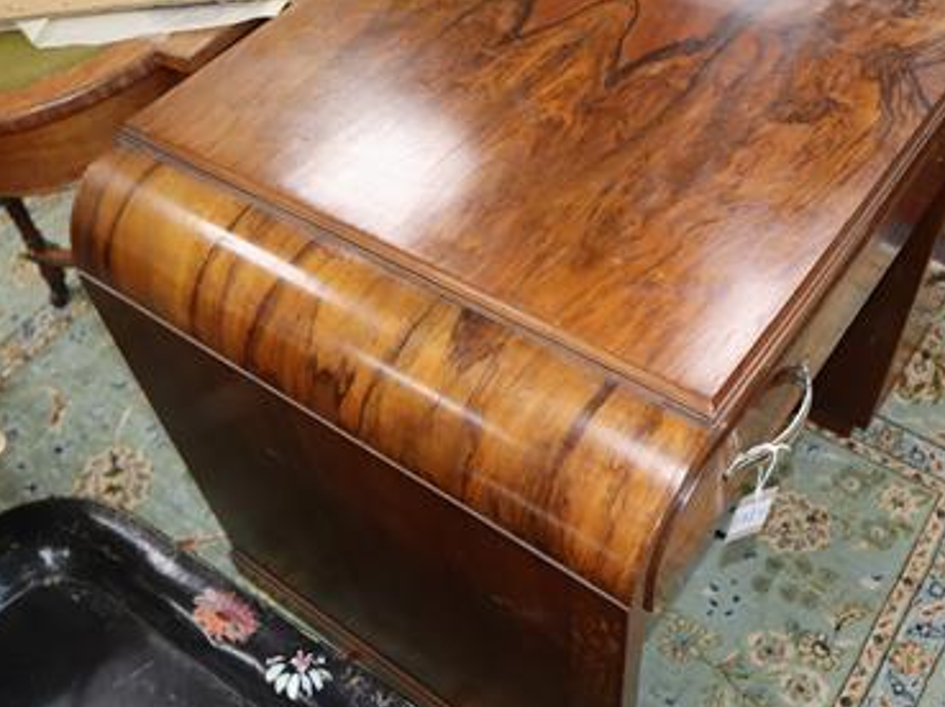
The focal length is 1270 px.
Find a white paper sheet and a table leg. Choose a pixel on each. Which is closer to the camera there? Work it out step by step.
White paper sheet: pixel (144, 21), depth ≈ 112.1 cm
Table leg: pixel (42, 252), depth ≈ 154.8 cm
Comparison: 112.1 < 154.8
Closer to the camera: white paper sheet
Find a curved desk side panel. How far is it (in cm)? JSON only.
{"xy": [400, 464], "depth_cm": 80.3}
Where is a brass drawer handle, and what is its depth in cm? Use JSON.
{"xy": [782, 439], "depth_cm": 79.9}
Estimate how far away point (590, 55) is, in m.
0.899
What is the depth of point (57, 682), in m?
1.001
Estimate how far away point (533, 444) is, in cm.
73.7
